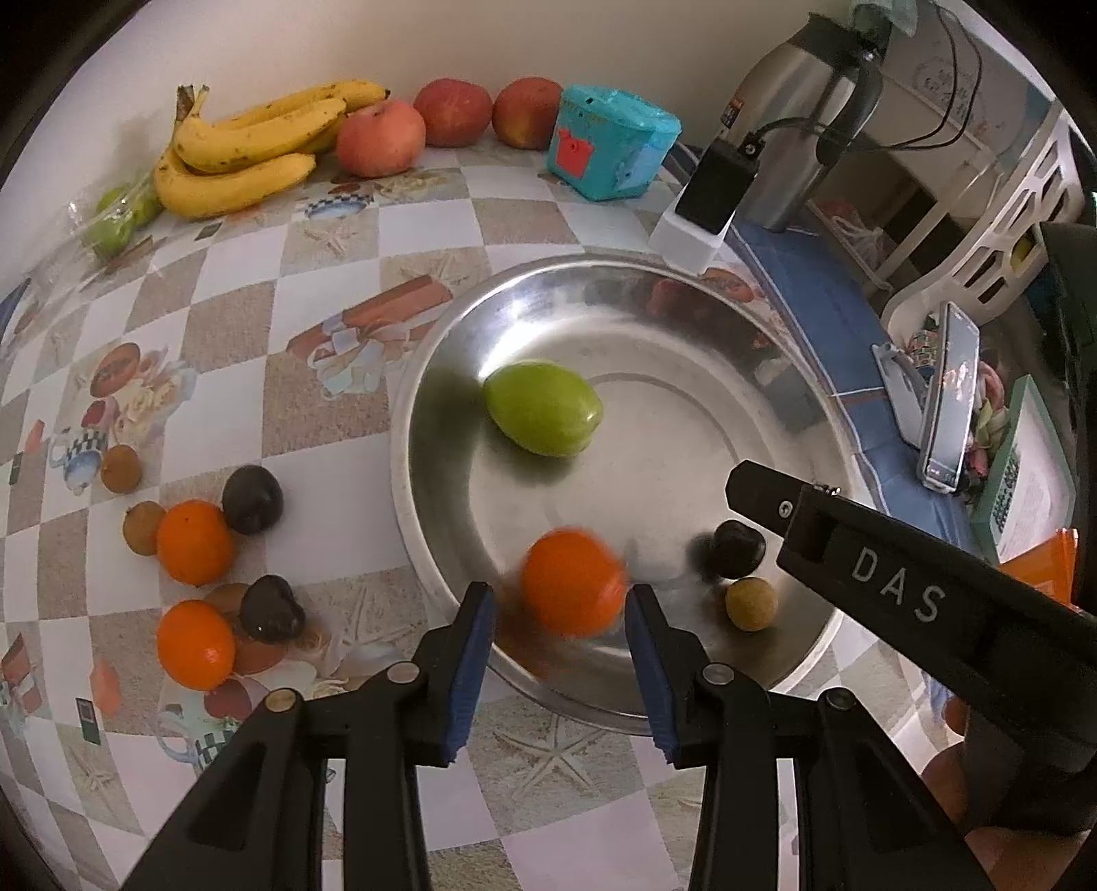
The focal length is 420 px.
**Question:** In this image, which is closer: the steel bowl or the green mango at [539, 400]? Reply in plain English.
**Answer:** For the steel bowl versus the green mango at [539, 400], closer to the camera is the green mango.

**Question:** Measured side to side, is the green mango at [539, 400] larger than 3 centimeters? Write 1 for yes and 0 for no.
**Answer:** 1

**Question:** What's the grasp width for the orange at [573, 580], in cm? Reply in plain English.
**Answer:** The width across the orange at [573, 580] works out to 3.9 centimeters.

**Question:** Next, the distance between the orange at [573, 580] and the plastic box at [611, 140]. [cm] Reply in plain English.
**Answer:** The segment joining the orange at [573, 580] and the plastic box at [611, 140] has a length of 29.7 centimeters.

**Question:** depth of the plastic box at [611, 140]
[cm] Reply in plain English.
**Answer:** Judging by eye, the plastic box at [611, 140] is 23.0 centimeters from the camera.

